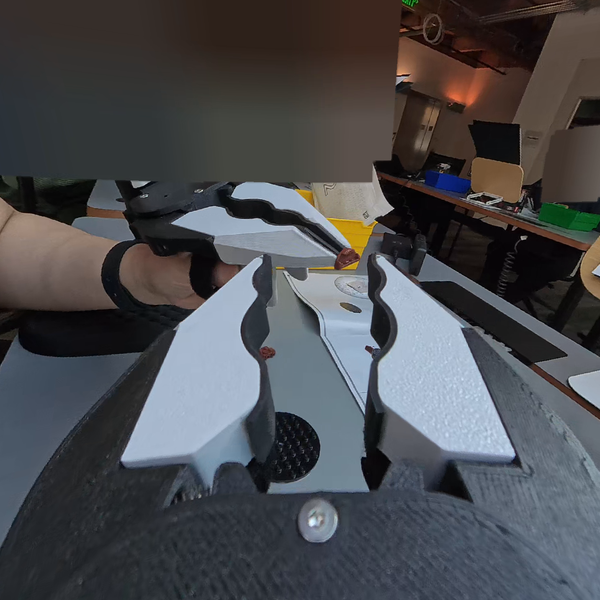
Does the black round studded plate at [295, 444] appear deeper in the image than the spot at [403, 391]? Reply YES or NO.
YES
